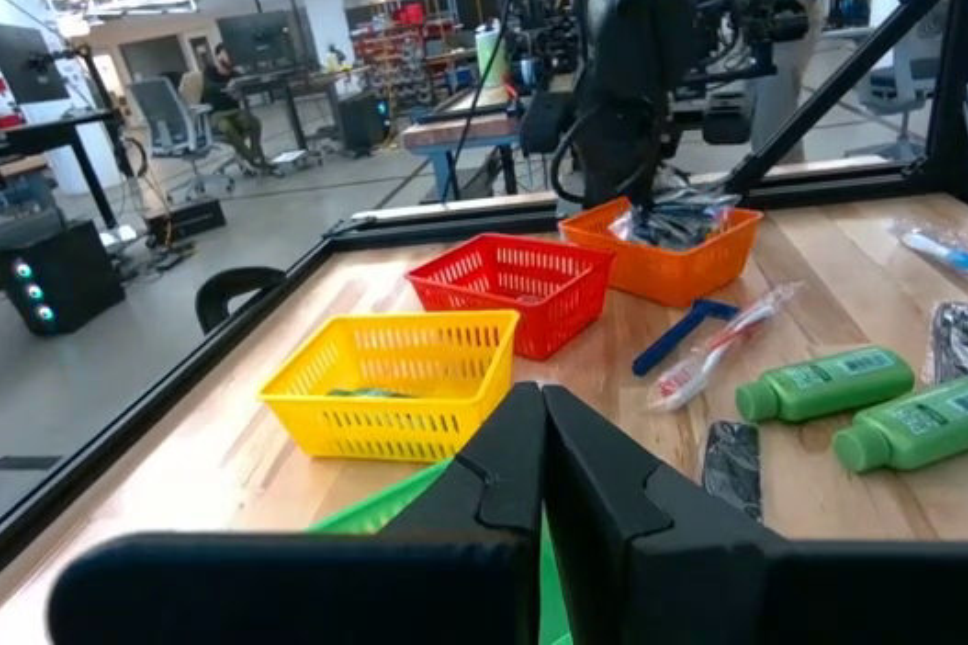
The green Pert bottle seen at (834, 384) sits 34 cm from the camera.
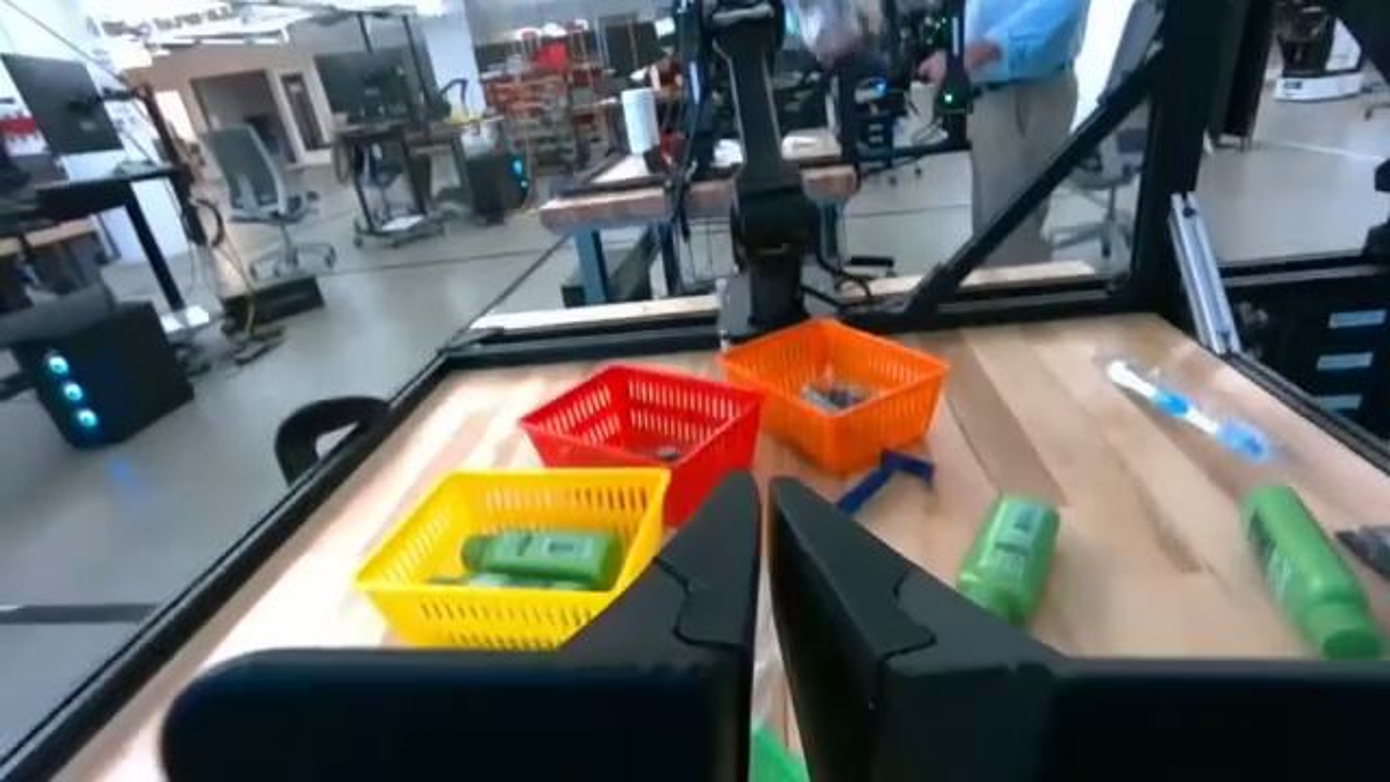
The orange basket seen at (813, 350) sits 61 cm from the camera.
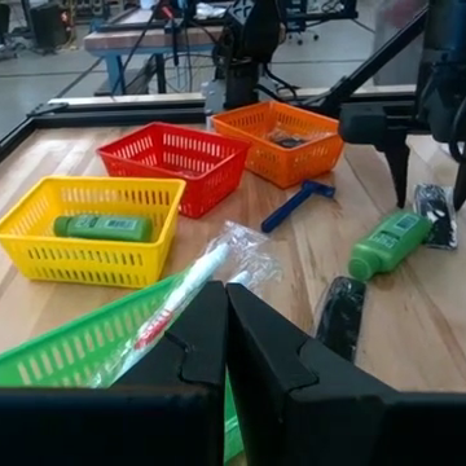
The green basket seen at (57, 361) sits 26 cm from the camera.
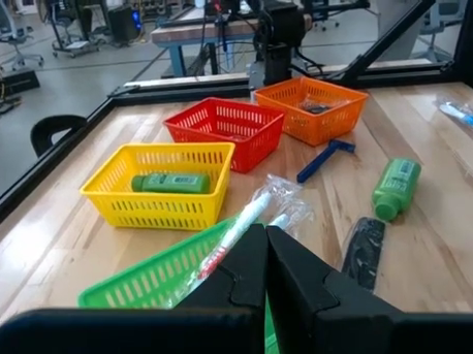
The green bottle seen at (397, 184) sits 36 cm from the camera.
